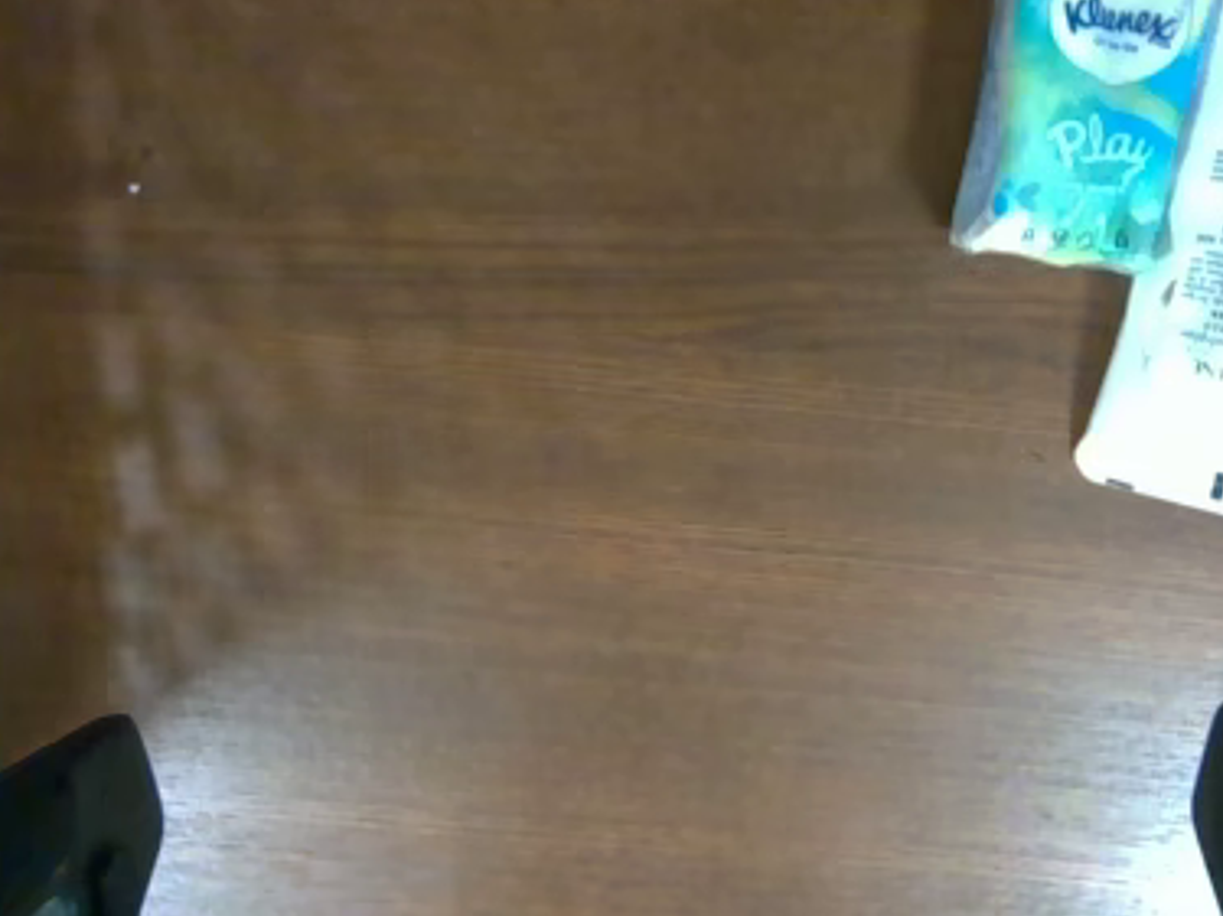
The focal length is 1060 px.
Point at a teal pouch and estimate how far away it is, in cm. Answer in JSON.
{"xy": [1097, 37], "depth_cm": 26.1}
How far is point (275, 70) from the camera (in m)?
0.309
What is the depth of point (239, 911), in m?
0.364
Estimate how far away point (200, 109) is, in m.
0.312
